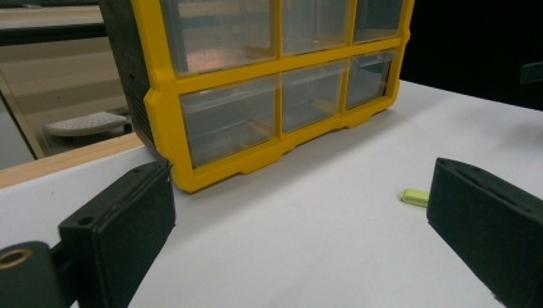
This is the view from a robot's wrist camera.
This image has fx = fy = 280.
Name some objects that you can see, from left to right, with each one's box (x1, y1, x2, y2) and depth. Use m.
- yellow storage organizer: [123, 0, 414, 191], 0.273 m
- small green object: [401, 189, 429, 208], 0.274 m

